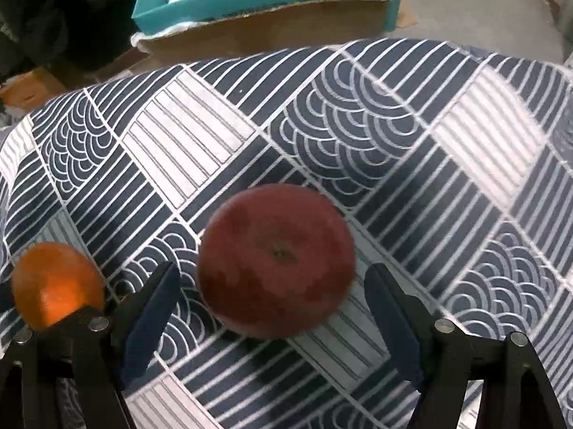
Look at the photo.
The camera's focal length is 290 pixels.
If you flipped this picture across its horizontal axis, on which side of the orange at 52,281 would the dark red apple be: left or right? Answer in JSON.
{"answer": "right"}
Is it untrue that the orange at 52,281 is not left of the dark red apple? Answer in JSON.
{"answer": "yes"}
